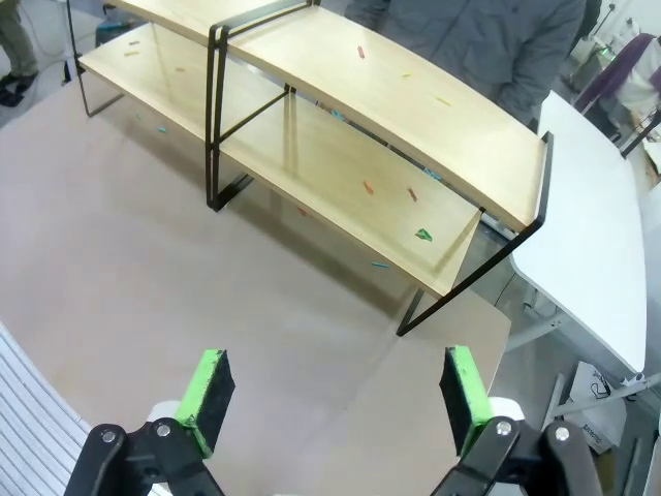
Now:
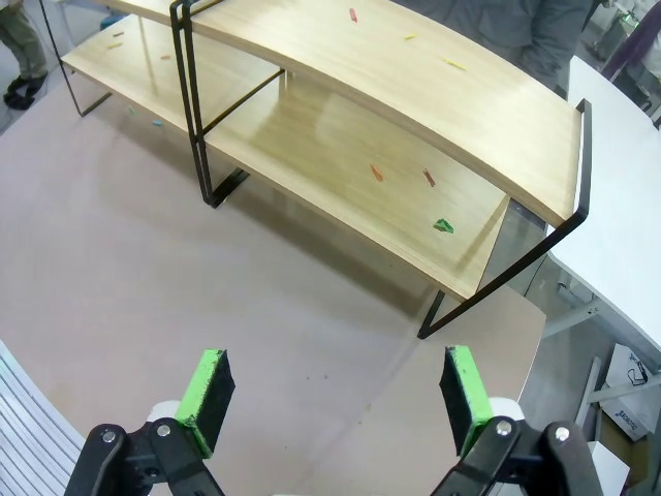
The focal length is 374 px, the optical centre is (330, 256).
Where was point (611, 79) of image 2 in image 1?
[584, 111]
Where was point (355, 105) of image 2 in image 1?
[350, 128]
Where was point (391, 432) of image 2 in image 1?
[374, 418]
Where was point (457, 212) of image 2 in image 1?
[434, 224]
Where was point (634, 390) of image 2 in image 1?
[597, 403]
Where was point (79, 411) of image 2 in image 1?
[81, 394]
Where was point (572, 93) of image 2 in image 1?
[543, 123]
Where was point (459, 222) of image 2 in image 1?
[436, 232]
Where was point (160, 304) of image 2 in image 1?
[164, 296]
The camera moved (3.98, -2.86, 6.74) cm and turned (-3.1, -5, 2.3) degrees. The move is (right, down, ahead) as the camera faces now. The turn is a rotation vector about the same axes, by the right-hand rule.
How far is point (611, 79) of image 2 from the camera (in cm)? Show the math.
Match in image 1: (584, 111)
Lens distortion: too large to triangulate
Depth ≈ 248.1 cm
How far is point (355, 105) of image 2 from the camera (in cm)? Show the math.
Match in image 1: (350, 128)
Lens distortion: too large to triangulate
Depth ≈ 52.9 cm
